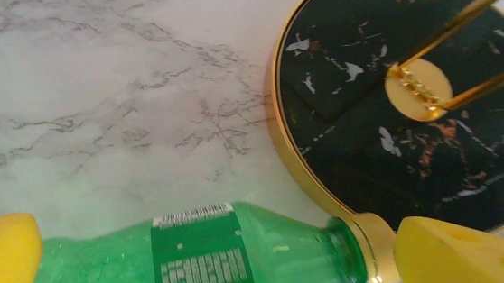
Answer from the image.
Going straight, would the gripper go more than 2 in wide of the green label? No.
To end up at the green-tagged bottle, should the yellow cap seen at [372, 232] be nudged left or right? Left.
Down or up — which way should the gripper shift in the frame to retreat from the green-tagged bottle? Up.
